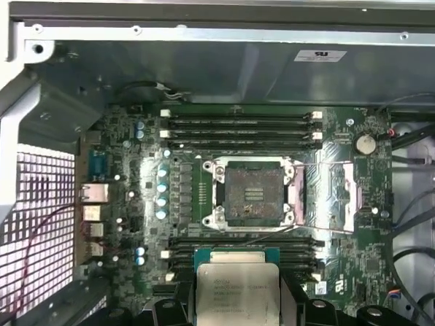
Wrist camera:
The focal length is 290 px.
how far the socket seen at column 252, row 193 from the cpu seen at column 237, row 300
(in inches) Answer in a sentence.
Between the socket seen at column 252, row 193 and the cpu seen at column 237, row 300, the distance is 6 in.

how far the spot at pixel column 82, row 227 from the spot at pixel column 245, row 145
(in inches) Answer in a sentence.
Between the spot at pixel column 82, row 227 and the spot at pixel column 245, row 145, the distance is 7 in.

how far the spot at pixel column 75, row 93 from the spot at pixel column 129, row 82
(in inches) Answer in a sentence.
Between the spot at pixel column 75, row 93 and the spot at pixel column 129, row 82, the distance is 2 in.

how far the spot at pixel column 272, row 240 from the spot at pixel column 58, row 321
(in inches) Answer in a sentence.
Between the spot at pixel column 272, row 240 and the spot at pixel column 58, row 321, the distance is 8 in.

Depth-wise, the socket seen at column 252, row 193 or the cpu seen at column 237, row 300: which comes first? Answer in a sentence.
Between the socket seen at column 252, row 193 and the cpu seen at column 237, row 300, the lens is nearest to the cpu.

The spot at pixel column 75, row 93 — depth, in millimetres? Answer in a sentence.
The z-distance from the camera to the spot at pixel column 75, row 93 is 203 mm.

